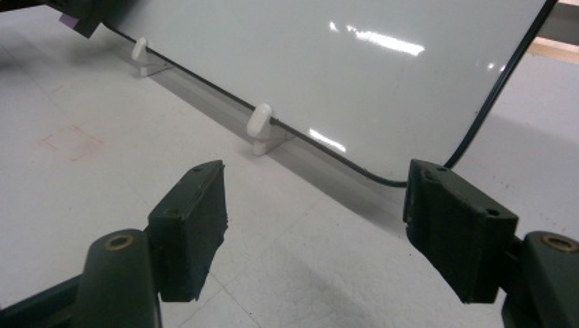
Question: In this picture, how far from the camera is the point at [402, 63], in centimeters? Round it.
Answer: 16 centimeters

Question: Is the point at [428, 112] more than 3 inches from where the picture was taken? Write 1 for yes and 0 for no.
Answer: 1

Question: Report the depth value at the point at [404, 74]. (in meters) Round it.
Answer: 0.15 meters

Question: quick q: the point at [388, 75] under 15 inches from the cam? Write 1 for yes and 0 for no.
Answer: 1

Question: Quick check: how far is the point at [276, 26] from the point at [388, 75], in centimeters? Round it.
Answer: 9 centimeters

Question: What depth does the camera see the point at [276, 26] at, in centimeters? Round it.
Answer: 20 centimeters

